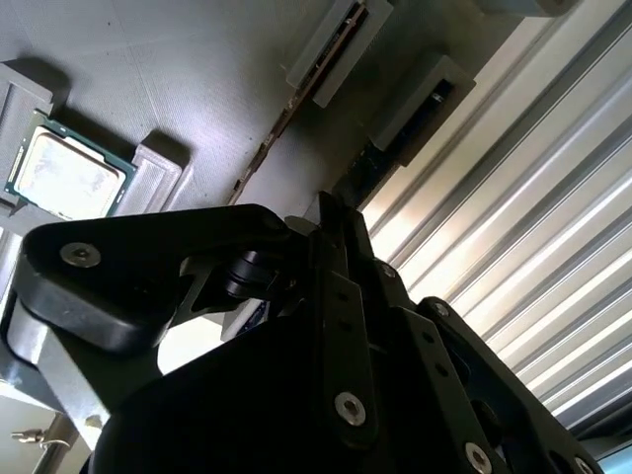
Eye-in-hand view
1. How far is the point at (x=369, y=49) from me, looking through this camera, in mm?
I'd say 137 millimeters.
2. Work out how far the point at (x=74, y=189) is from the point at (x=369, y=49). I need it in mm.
About 119 millimeters.
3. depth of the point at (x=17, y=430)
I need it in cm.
Around 24.7 centimeters.
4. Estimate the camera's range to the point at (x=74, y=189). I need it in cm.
Its depth is about 14.4 centimeters.
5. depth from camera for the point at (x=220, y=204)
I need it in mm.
I'd estimate 163 millimeters.
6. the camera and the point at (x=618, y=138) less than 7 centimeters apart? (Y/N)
N.
